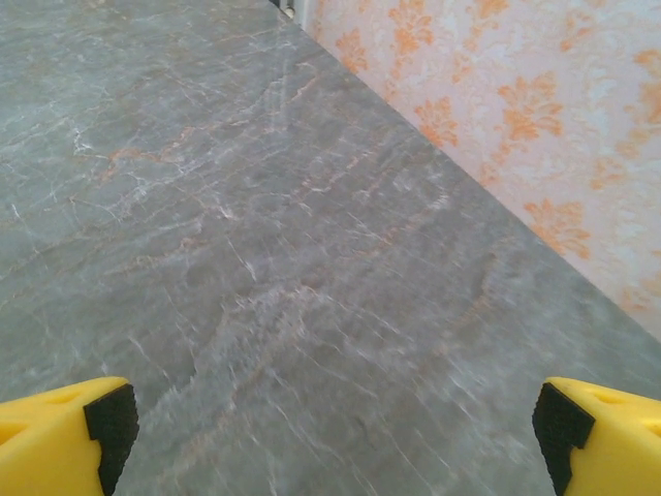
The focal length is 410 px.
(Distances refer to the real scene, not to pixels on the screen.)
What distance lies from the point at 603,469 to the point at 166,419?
5.74 inches

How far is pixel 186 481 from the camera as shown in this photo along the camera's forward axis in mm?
146

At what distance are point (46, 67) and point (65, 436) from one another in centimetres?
31.6

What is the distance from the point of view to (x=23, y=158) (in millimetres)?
231

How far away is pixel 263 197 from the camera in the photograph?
0.793 ft

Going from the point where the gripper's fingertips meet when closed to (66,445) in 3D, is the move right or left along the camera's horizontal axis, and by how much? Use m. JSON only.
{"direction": "left", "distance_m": 0.048}

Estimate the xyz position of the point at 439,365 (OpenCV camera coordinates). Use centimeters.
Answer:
(5.0, 5.7, 19.1)

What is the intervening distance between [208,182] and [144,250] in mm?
59

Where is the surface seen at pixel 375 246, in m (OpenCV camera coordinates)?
(0.023, 0.001, 0.232)

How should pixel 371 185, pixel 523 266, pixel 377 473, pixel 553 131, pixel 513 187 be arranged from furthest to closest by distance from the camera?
pixel 513 187
pixel 553 131
pixel 371 185
pixel 523 266
pixel 377 473

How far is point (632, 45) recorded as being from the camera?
231 mm

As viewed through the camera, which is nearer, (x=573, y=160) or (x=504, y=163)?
(x=573, y=160)

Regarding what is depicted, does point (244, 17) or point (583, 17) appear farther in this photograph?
point (244, 17)

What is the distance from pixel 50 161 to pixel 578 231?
1.153 ft

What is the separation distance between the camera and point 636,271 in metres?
0.268

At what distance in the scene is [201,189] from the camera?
0.780ft

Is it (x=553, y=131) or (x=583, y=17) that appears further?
(x=553, y=131)

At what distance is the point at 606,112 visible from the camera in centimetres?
25.3

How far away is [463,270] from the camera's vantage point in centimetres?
23.1

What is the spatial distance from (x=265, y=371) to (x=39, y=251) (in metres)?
0.126

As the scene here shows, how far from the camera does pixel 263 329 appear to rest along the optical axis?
0.188 meters

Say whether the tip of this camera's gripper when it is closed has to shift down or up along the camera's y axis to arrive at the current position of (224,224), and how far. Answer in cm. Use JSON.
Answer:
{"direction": "up", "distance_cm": 4.6}

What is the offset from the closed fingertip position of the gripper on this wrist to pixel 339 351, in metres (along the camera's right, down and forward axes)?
(0.002, 0.015, 0.094)

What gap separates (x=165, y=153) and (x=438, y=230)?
0.177m

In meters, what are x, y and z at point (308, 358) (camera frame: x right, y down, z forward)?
(-0.012, 0.051, 0.183)

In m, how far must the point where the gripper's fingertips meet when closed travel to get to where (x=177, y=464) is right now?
0.093

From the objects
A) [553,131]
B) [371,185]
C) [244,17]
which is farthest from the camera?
[244,17]
